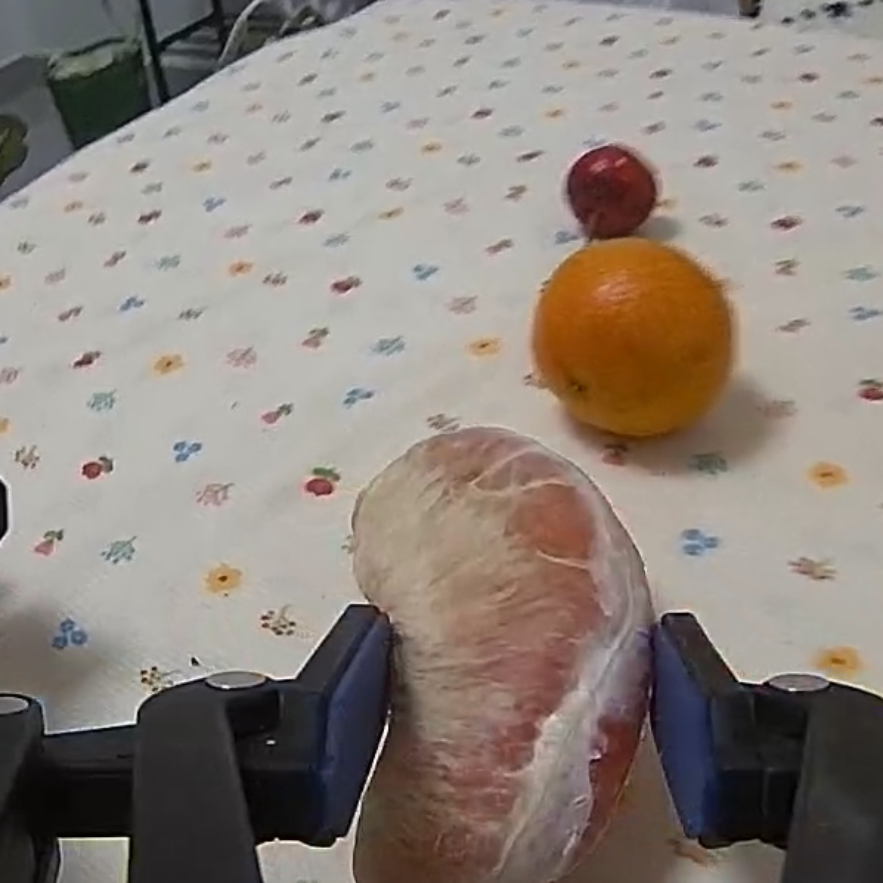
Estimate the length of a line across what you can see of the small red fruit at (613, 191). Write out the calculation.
Physical size ≈ 2.6 cm
Endpoints: (564, 191), (657, 191)
Size in the image = 657 - 564 = 93 px
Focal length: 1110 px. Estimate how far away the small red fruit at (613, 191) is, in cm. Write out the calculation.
Depth = focal length × physical size / size in the image = 1110 × 2.6 / 93 = 31.0 cm
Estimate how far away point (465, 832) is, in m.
0.115
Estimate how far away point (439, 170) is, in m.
0.353
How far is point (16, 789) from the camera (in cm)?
7.6
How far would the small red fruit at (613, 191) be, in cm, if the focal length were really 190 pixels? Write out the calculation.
Depth = focal length × physical size / size in the image = 190 × 2.6 / 93 = 5.3 cm
